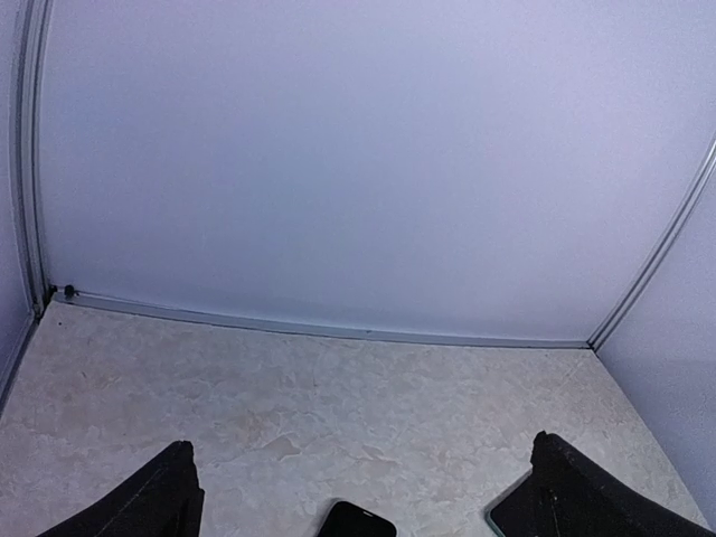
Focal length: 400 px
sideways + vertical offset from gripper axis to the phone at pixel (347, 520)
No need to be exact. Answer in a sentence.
To line the gripper up with the phone at pixel (347, 520) in its own frame, it should move 1 centimeter left and 30 centimeters down.
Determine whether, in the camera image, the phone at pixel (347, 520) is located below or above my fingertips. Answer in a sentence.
In the camera image, the phone at pixel (347, 520) is below the fingertips.
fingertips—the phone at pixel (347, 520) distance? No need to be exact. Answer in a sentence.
The phone at pixel (347, 520) lies roughly 34 centimeters from the fingertips.
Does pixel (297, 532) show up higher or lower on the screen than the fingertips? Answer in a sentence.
In the camera image, pixel (297, 532) appears lower than the fingertips.
